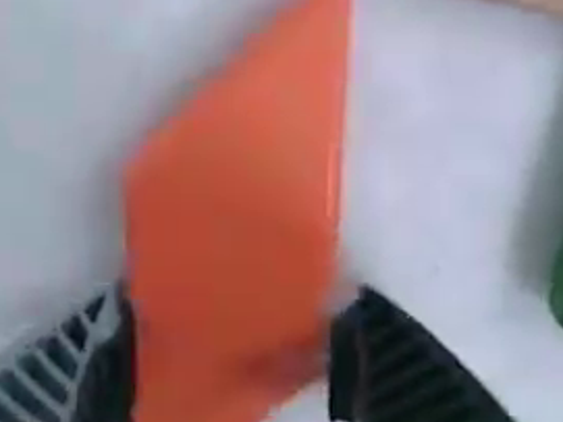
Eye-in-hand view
(1) What's the depth of the surface at (237, 418) in this frame? In cm, please.
Solution: ~11.8 cm.
(2) 9 cm — is the surface at (109, 325) closer than that to the camera? Return a boolean.
Solution: False
(3) Is the surface at (38, 46) more distant from the camera than 5 cm? Return a boolean.
Solution: True
(4) Tell me how far into the scene the surface at (491, 117) sits, measured from the camera. In cm, please.
Solution: ~11.2 cm.
(5) 5.1 cm — is the surface at (366, 287) closer than that to the camera? Return a boolean.
Solution: False
